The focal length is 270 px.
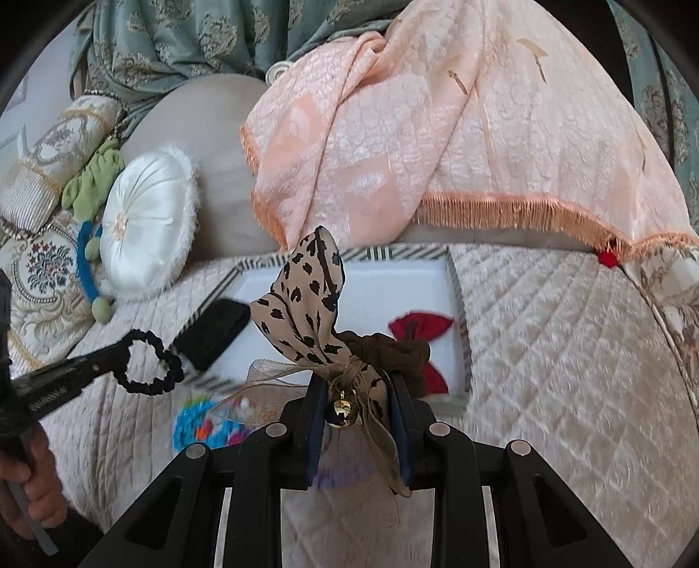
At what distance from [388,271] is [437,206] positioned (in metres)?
0.13

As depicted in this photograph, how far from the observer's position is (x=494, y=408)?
191mm

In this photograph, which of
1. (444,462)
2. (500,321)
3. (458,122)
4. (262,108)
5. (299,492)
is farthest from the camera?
(262,108)

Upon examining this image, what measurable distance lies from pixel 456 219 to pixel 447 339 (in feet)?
0.71

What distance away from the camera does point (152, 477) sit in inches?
6.68

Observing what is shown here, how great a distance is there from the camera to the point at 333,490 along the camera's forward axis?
165 millimetres

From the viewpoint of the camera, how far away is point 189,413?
0.21 metres

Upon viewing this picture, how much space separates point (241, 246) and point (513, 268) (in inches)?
21.86

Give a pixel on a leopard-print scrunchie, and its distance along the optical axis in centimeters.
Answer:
(310,306), 11.5 centimeters

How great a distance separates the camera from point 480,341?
0.824ft

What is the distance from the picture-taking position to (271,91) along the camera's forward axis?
391 millimetres

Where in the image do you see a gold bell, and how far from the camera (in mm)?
(343, 411), 104 mm

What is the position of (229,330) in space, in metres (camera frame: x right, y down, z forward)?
(-0.147, 0.025, 0.300)

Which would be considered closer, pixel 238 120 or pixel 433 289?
pixel 433 289

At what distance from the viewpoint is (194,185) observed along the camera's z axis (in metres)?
0.46

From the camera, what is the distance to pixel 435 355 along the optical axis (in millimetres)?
246

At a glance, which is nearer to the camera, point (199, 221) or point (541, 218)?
point (541, 218)

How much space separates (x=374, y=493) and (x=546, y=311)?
0.880 feet

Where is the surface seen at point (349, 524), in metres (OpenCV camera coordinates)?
(-0.002, 0.146, 0.141)
